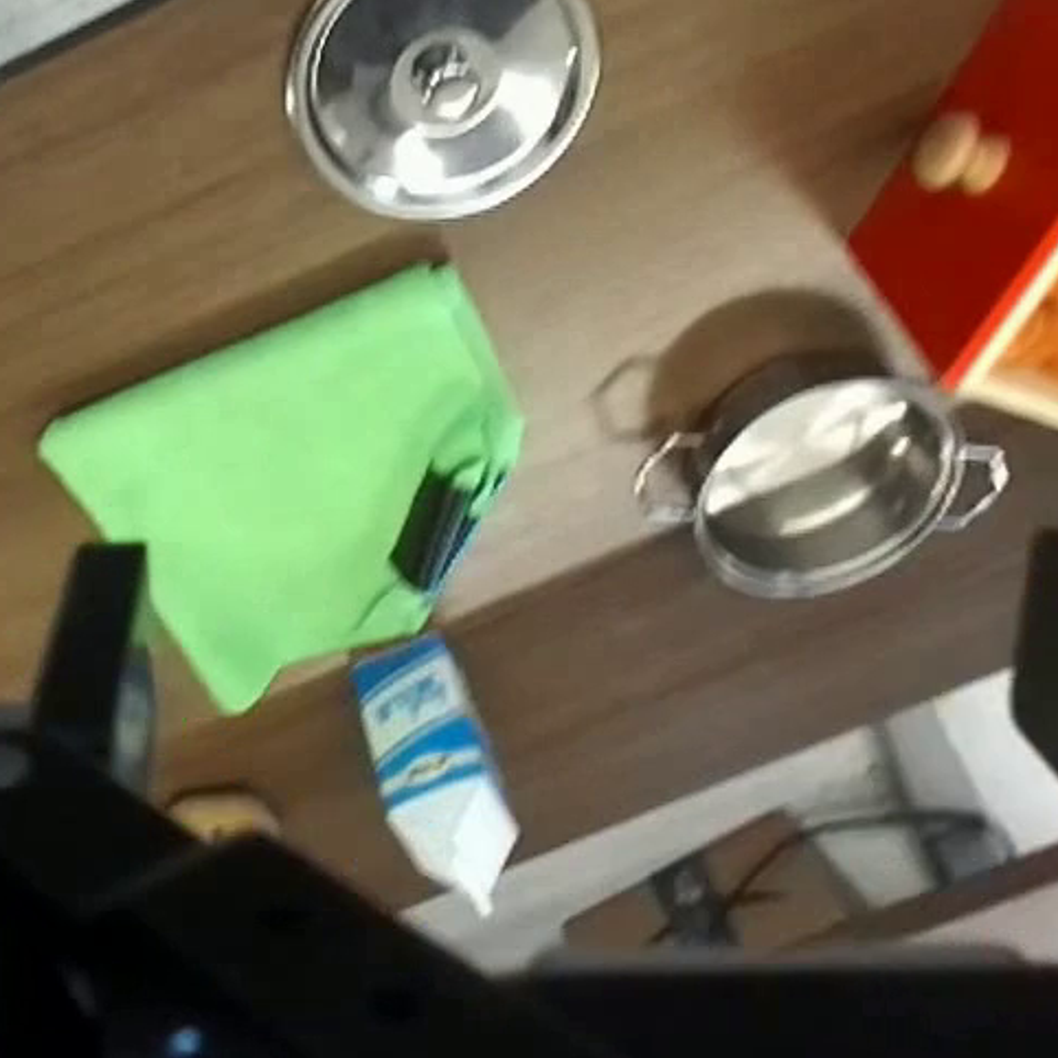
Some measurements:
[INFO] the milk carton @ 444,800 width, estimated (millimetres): 44
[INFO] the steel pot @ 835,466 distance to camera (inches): 24
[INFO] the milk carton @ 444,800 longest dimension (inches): 4
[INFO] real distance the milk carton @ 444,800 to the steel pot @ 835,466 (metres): 0.19
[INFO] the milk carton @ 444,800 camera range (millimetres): 587
